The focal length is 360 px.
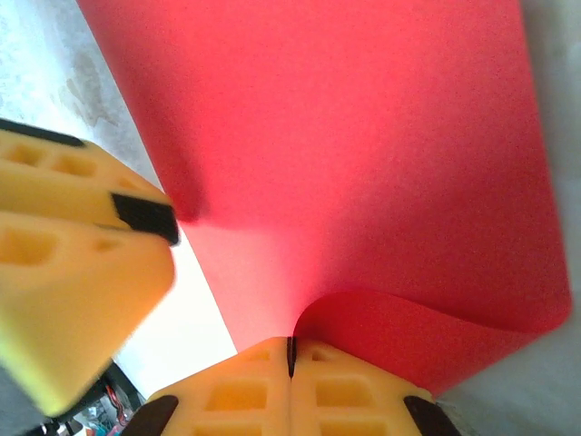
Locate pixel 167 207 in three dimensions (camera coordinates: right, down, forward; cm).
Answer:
(-3.4, -0.4, 9.8)

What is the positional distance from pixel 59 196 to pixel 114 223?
1.4 centimetres

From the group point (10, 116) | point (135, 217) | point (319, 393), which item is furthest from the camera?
point (10, 116)

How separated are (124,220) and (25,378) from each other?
4.1 centimetres

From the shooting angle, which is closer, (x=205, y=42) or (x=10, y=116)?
(x=205, y=42)

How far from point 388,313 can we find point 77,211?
77mm

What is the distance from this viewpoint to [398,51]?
5.0 cm

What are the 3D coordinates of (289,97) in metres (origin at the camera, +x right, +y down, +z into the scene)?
(0.000, -0.023, 0.067)

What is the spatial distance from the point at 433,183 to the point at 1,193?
0.093 meters

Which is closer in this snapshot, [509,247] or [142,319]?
[509,247]

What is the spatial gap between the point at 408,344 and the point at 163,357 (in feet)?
0.647

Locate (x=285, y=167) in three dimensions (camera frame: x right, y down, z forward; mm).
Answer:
(-1, -12, 76)

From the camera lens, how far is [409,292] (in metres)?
0.065

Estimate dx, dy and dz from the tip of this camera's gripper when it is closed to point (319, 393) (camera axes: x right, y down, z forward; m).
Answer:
(0.005, -0.001, -0.023)

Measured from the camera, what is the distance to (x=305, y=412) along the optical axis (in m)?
0.058

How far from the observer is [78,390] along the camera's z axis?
7.5cm

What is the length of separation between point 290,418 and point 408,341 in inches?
1.02

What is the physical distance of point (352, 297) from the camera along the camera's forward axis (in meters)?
0.074

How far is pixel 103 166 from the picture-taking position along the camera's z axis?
99 mm

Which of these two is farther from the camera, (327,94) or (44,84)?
(44,84)

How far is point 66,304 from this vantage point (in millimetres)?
67

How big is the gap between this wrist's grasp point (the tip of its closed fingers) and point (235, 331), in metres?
0.041

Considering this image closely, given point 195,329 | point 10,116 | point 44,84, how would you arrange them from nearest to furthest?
1. point 195,329
2. point 44,84
3. point 10,116

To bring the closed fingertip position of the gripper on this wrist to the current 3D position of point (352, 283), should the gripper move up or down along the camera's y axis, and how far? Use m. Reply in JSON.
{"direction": "up", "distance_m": 0.022}

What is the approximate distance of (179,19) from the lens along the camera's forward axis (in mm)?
82

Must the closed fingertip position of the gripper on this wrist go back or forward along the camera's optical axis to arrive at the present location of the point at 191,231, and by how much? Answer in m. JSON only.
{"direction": "forward", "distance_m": 0.027}

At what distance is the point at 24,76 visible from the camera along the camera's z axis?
0.203 meters
